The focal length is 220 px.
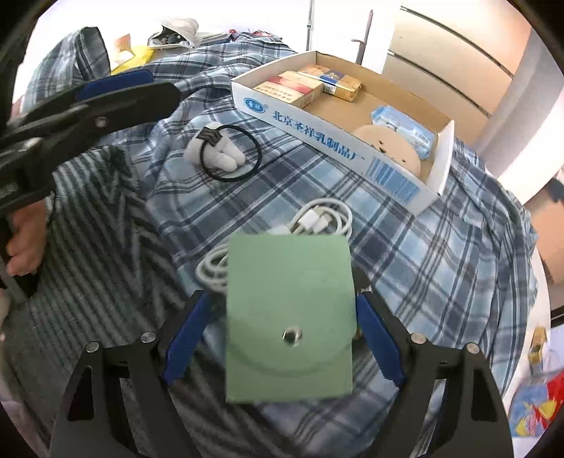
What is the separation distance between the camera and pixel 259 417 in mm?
97

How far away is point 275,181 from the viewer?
0.587 feet

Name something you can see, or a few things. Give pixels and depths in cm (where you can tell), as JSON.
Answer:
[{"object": "coiled white cable", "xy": [317, 219]}, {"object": "green snap pouch", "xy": [289, 316], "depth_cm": 10.6}]

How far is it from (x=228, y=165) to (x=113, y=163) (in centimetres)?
11.4

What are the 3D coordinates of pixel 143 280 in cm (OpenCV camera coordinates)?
(-8.3, 2.8, 11.0)

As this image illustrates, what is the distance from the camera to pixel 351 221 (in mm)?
155

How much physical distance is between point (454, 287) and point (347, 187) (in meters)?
0.137

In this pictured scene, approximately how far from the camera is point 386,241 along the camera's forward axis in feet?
0.524

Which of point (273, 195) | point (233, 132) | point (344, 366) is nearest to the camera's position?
point (344, 366)

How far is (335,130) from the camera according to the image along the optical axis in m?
0.163

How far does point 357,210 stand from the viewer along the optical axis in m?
0.171

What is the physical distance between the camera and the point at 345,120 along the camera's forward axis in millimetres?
221

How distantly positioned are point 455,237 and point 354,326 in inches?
6.13

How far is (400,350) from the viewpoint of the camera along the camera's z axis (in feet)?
0.203

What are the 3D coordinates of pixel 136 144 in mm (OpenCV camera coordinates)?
(-164, -103, 191)

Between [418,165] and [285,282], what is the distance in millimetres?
182

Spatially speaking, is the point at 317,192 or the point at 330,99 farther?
the point at 330,99

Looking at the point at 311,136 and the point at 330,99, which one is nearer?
the point at 311,136
